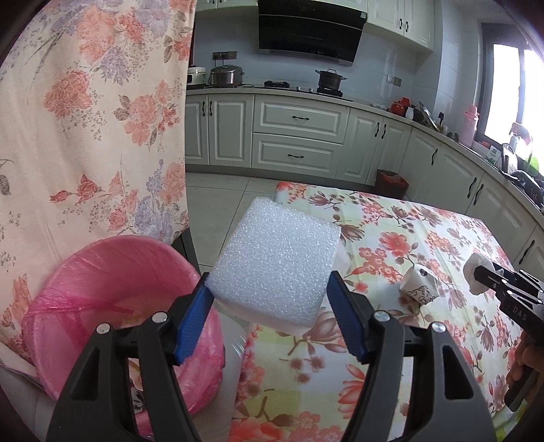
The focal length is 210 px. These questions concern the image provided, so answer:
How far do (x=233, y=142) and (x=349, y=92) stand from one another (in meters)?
1.251

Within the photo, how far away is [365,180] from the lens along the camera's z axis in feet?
5.600

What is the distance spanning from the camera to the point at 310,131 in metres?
1.518

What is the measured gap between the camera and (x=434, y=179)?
110.3cm

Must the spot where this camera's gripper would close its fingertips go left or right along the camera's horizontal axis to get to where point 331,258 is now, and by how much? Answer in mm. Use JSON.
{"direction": "right", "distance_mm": 35}

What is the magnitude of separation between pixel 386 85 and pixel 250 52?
141.9cm

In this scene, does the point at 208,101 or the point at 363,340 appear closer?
the point at 363,340

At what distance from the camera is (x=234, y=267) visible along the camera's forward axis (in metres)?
0.109

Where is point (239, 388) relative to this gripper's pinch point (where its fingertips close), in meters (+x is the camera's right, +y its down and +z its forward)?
(-0.034, 0.145, 0.045)

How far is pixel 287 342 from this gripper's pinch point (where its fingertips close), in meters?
0.142

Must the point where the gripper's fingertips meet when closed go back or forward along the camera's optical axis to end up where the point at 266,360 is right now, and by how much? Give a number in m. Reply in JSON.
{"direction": "forward", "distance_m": 0.071}

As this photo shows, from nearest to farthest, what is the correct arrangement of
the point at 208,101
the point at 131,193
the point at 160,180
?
the point at 131,193 < the point at 160,180 < the point at 208,101

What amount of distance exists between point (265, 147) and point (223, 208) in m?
0.620

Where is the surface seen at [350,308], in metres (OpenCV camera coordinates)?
(0.035, 0.037, 0.082)

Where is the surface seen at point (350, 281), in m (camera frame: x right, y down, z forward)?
(0.121, 0.088, 0.297)

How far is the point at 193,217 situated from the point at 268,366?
1.290m

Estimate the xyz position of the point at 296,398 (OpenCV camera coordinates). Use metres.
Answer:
(0.027, 0.188, 0.166)

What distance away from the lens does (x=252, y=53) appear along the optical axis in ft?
5.069

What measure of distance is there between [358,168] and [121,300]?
5.956 ft

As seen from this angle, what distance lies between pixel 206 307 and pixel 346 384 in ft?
0.661

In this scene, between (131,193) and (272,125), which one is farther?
(272,125)

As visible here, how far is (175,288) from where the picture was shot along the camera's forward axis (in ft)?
0.885

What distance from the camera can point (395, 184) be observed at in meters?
1.426

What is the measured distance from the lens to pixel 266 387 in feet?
0.580

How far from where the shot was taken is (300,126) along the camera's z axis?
4.936 feet

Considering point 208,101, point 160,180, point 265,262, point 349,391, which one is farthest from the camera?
point 208,101

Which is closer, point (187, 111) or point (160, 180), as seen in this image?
point (160, 180)
